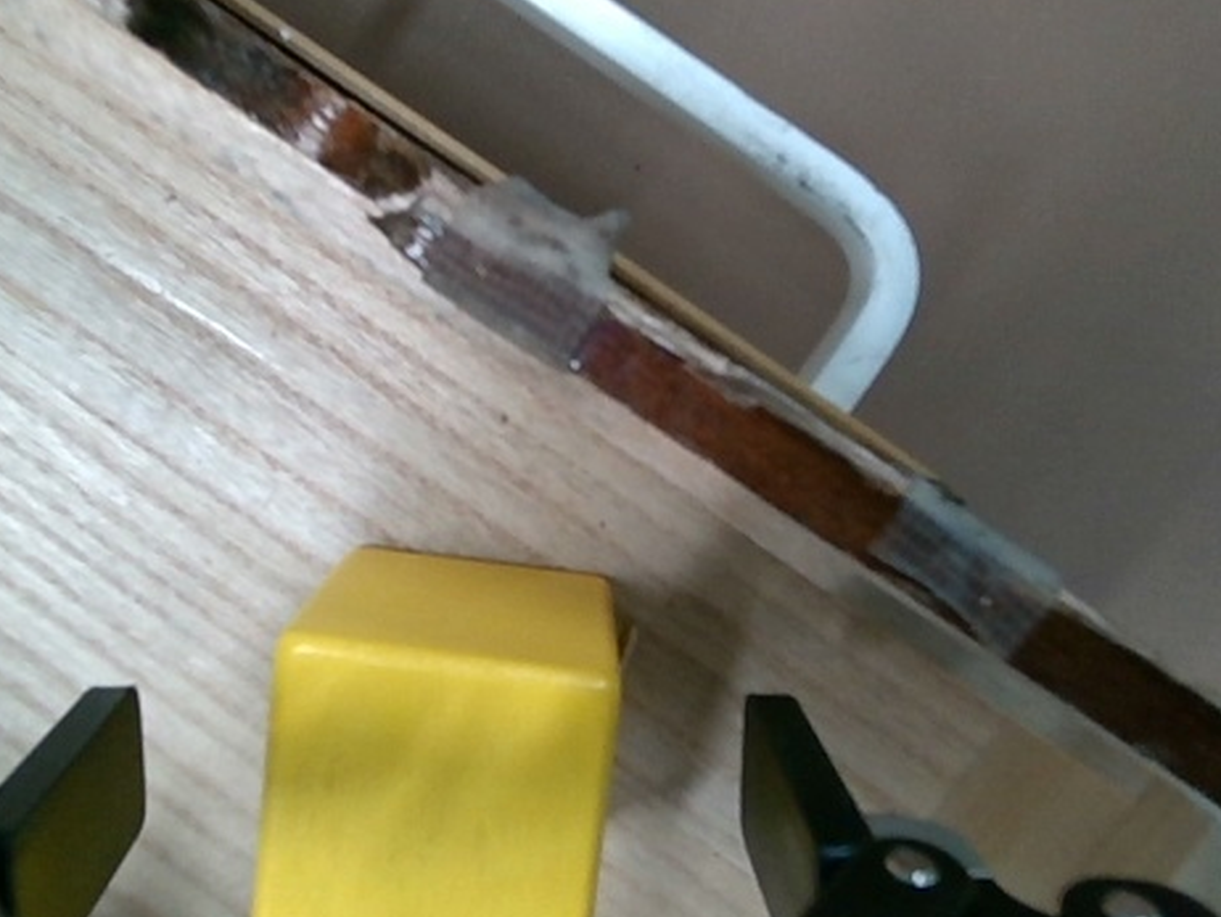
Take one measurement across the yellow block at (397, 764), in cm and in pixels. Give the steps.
Actual size ≈ 4.8 cm
Edges: (268, 749), (606, 789)
Size in pixels = √((606 - 268)² + (789 - 749)²) = 340 px
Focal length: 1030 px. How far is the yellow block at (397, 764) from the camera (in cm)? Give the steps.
Distance from the camera = focal length · actual size / size in pixels = 1030 · 4.8 / 340 = 14.5 cm
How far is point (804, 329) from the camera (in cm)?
29.2
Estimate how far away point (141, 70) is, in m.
0.135
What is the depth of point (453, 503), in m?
0.192
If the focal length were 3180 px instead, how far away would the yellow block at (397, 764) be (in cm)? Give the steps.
Distance from the camera = focal length · actual size / size in pixels = 3180 · 4.8 / 340 = 44.9 cm
